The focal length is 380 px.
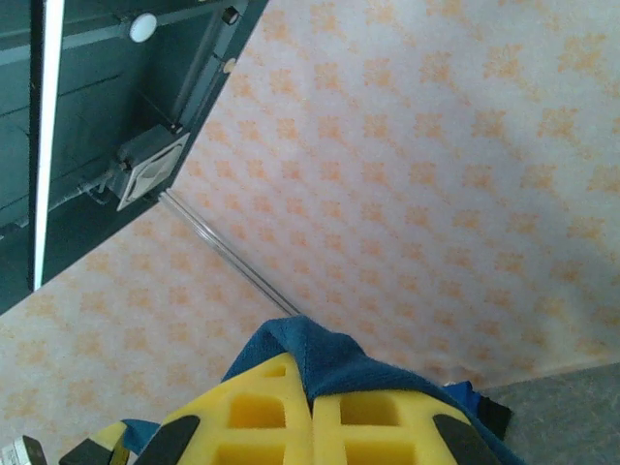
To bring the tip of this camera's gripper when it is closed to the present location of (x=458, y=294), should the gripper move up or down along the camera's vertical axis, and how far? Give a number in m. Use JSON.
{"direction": "down", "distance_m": 0.108}

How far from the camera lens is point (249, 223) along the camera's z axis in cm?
97.9

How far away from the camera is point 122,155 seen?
4017 mm

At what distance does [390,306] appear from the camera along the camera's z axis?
3.071 feet

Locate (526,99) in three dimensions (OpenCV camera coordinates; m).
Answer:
(0.316, -0.193, 0.558)

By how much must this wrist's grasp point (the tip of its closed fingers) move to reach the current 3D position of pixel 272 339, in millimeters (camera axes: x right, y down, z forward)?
(-11, -6, 7)

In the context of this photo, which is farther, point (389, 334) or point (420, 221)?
point (389, 334)

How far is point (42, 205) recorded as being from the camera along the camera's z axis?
274.9 centimetres

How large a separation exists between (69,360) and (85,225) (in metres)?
4.052

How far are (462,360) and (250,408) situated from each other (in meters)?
0.983

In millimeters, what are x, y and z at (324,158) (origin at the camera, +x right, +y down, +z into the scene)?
(20, -144, 772)

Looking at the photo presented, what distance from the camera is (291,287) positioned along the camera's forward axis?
41.77 inches

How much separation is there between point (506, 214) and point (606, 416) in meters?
0.402

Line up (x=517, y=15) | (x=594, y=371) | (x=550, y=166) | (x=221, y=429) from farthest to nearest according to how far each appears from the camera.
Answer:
(x=594, y=371) → (x=550, y=166) → (x=517, y=15) → (x=221, y=429)

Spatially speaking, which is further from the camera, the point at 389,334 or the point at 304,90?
the point at 389,334

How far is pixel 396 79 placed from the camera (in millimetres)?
623

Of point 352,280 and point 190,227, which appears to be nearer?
point 352,280

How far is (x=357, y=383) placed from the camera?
0.242ft

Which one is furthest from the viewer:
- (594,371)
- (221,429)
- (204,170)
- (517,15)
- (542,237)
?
(204,170)

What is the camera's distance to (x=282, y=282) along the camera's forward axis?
1.061 meters

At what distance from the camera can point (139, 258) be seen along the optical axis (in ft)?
3.024

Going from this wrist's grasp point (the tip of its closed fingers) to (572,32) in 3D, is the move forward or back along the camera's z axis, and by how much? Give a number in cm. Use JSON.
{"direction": "forward", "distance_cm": 39.9}

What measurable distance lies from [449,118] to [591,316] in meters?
0.470

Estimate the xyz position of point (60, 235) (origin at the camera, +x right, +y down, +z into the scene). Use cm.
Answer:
(-272.2, 7.0, 403.0)

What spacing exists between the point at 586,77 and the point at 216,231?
0.867 m

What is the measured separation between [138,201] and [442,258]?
4.656 meters

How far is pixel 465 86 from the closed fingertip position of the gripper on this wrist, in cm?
60.2
